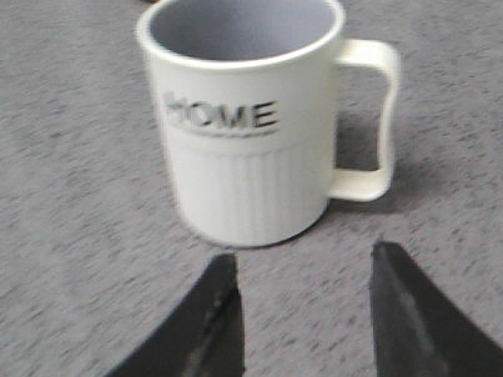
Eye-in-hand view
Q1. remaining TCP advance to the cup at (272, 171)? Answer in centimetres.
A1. 13.6 cm

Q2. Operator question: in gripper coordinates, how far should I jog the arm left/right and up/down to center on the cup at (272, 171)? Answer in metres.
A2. left: 0.014 m, down: 0.038 m

